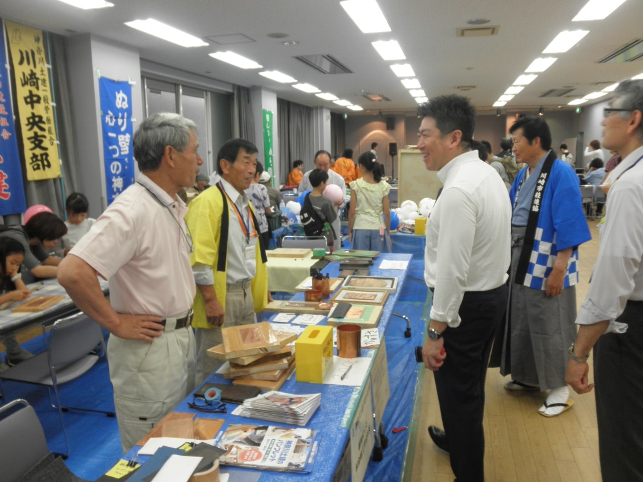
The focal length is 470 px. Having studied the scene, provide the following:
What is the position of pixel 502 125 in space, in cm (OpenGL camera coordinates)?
(738, 474, -1908)

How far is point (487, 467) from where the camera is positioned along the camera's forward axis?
7.77 feet

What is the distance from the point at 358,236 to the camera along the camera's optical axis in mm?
4871

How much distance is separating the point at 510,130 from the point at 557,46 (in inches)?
180

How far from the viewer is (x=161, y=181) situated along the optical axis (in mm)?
1635

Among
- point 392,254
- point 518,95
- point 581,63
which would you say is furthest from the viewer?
point 518,95

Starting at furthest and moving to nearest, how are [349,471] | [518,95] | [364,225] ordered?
1. [518,95]
2. [364,225]
3. [349,471]

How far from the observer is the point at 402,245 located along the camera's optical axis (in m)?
5.43

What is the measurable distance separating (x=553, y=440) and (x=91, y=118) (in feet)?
17.8

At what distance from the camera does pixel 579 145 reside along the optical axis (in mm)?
17109

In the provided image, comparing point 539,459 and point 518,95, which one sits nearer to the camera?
point 539,459

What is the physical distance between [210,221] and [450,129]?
3.75 feet

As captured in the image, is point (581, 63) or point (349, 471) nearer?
point (349, 471)

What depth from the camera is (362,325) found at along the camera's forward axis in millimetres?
2135

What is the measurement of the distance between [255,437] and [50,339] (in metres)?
1.74

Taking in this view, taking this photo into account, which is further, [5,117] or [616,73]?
[616,73]

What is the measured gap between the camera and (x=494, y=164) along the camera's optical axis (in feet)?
16.9

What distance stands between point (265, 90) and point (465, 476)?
30.6ft

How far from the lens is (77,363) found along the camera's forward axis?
9.56ft

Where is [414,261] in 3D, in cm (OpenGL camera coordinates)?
(113, -25, -571)

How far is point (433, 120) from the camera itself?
1.82 meters

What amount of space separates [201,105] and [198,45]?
3.03 meters

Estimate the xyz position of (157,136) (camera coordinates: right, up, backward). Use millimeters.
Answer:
(-560, 357, -1593)
